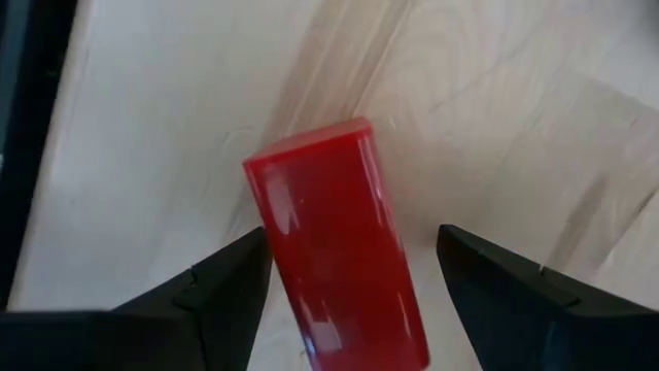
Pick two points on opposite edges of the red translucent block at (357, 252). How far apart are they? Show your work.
Actual size ≈ 2.7 cm
Endpoints: (280, 273), (399, 241)
Size in the image = sqrt((399 - 280)^2 + (273 - 241)^2) = 123 px
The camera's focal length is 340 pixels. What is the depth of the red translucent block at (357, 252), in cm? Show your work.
Distance from the camera = focal length * actual size / size in the image = 340 * 2.7 / 123 = 7.5 cm
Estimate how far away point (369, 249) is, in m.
0.073
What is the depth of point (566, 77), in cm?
9.9
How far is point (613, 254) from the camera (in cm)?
11.0
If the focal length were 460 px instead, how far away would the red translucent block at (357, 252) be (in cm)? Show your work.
Distance from the camera = focal length * actual size / size in the image = 460 * 2.7 / 123 = 10.1 cm
